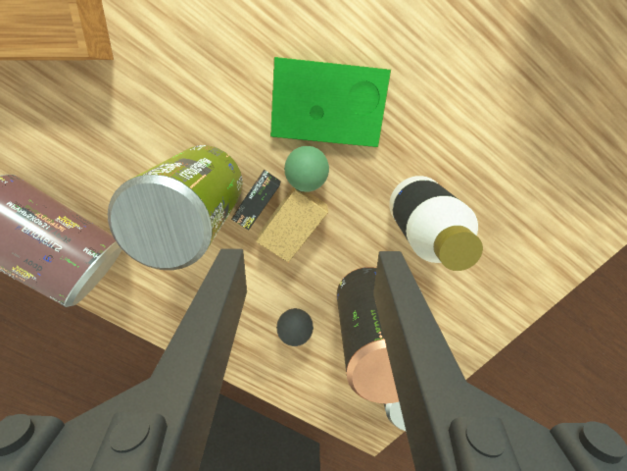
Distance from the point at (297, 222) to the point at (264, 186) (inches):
1.7 inches
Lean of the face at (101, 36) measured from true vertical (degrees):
0°
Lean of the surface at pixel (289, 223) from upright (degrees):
90°
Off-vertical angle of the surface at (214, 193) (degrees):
0°
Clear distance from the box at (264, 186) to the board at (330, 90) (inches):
1.2 inches
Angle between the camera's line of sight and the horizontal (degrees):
67°
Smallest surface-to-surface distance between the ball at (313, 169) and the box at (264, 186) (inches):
0.4 inches
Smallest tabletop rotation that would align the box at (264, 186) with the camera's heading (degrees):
37°
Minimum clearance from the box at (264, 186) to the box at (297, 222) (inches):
0.5 inches
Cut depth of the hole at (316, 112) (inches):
0.2 inches
